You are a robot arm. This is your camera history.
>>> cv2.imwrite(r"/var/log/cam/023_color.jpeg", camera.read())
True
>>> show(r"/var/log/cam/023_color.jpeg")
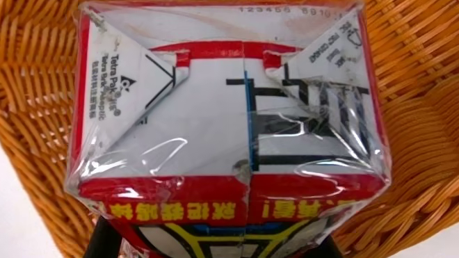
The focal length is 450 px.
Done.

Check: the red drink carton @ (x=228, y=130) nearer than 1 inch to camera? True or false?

False

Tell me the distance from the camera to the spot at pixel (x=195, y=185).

2.3 inches

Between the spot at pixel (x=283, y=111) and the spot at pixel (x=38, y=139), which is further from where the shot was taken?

The spot at pixel (x=38, y=139)

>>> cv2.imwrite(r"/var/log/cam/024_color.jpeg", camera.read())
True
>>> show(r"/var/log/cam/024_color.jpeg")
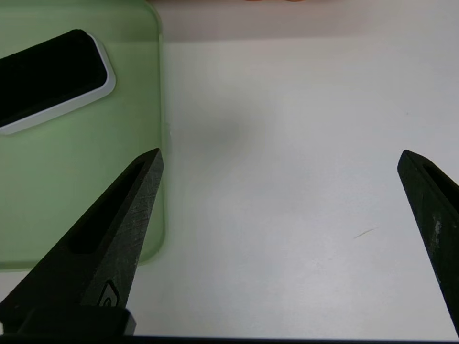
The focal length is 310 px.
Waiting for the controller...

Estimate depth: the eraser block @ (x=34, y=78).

11.7 inches

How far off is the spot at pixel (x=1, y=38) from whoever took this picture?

13.1 inches

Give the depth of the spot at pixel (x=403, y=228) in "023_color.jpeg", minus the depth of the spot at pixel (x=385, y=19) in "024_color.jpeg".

-6.0 inches

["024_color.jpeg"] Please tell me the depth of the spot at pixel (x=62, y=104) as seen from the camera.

12.0 inches

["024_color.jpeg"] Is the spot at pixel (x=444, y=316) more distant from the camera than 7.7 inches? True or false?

True

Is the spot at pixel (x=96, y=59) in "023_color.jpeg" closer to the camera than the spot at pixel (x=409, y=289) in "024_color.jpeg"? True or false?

True

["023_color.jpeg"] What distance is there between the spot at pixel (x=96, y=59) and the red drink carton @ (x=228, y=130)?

0.9 inches

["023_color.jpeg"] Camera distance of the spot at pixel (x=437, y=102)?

8.4 inches

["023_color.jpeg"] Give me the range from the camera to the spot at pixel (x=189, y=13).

2.8 inches

